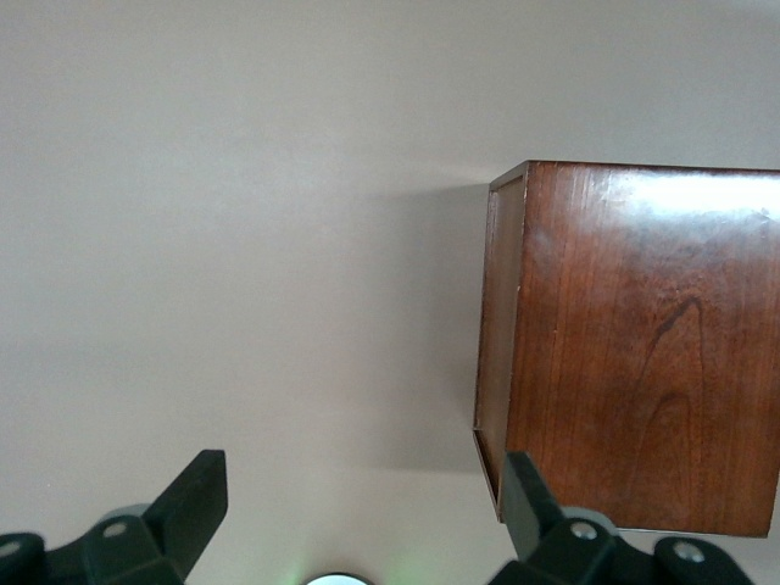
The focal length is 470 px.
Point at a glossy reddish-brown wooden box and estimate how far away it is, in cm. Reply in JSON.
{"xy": [629, 340], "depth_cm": 42.8}
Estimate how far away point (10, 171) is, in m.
0.644
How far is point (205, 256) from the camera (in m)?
0.649
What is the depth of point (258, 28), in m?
0.606
